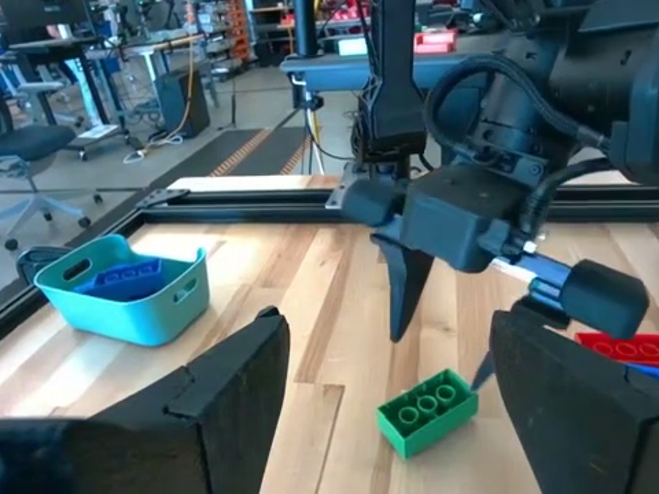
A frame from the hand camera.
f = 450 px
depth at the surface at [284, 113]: 4.35 m
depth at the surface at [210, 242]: 0.59 m
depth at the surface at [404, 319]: 0.31 m
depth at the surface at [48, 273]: 0.45 m
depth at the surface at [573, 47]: 0.20 m
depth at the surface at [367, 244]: 0.54 m
